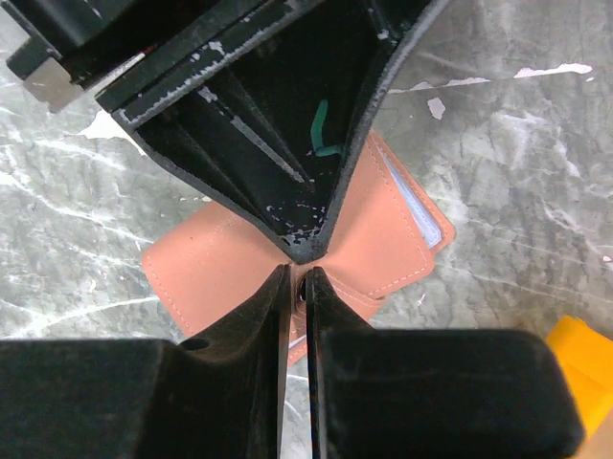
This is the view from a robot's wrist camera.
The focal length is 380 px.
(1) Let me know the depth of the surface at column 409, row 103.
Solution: It's about 15.6cm away.
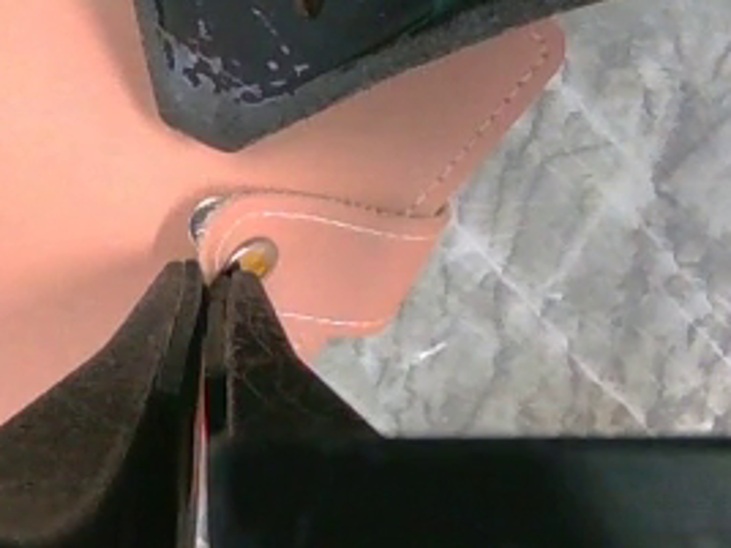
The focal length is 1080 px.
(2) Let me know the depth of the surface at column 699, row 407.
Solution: It's about 20.9cm away.
